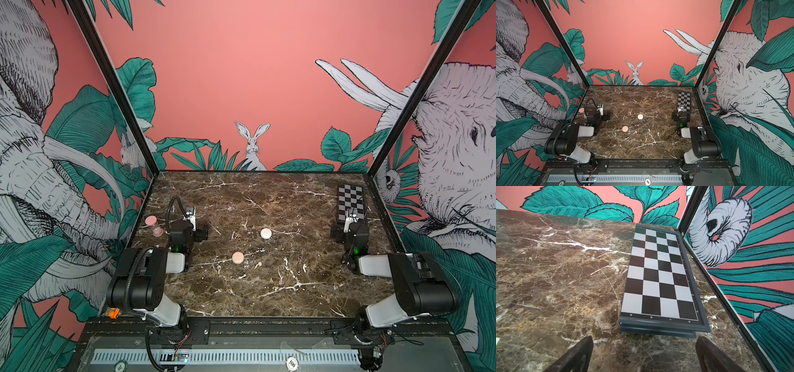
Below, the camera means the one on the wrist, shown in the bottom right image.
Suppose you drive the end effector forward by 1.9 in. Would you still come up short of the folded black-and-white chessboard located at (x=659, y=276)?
yes
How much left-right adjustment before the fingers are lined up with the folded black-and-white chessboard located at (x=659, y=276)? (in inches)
The TCP must translate sideways to align with the folded black-and-white chessboard located at (x=659, y=276), by 1.2 in right.
